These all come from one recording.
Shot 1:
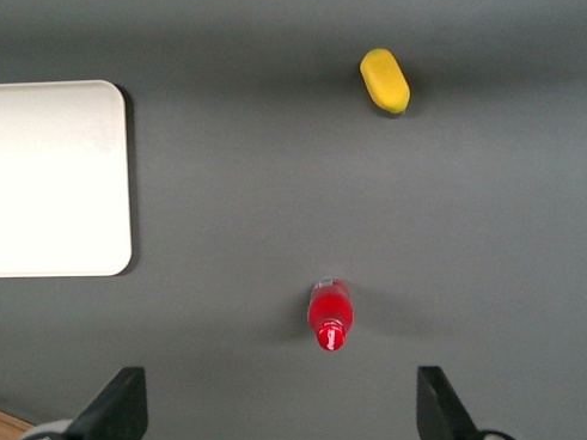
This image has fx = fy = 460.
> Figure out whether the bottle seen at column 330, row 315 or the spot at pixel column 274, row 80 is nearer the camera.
bottle seen at column 330, row 315
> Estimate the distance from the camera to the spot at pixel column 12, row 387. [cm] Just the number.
66.9
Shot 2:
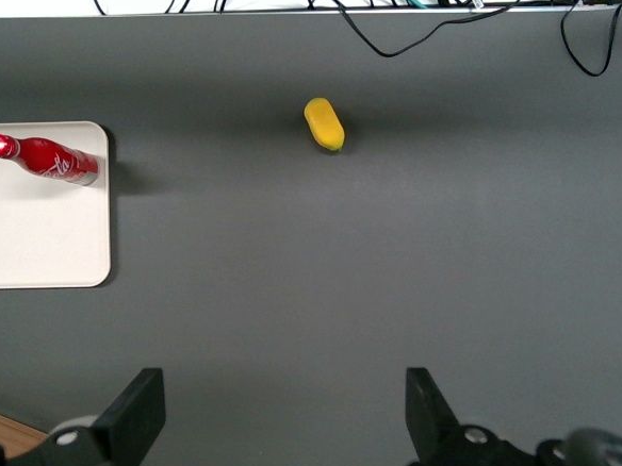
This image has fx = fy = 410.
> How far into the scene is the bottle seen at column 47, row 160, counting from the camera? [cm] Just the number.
54.1
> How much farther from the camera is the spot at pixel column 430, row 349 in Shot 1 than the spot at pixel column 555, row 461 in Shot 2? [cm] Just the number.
53.8
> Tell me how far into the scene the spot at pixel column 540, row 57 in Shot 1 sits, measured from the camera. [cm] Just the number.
59.6
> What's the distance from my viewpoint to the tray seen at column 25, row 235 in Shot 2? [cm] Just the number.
65.7
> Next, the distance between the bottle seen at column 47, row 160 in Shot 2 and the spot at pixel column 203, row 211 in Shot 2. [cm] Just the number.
22.5
